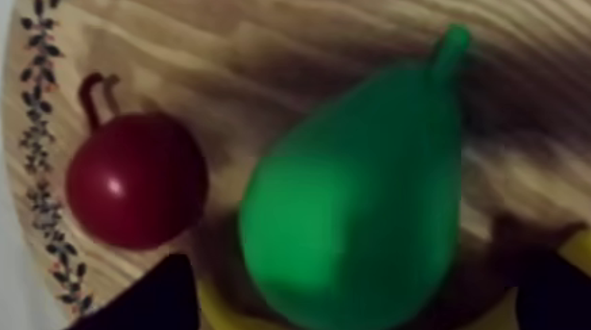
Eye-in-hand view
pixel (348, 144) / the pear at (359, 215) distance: 0.8 inches
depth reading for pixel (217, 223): 8.5 inches
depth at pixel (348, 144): 5.5 inches
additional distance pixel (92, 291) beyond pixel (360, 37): 2.0 inches
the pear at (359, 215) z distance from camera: 5.4 inches
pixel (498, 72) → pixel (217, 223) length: 5.0 inches
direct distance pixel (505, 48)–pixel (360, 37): 2.1 inches
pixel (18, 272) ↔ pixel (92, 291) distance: 2.8 inches
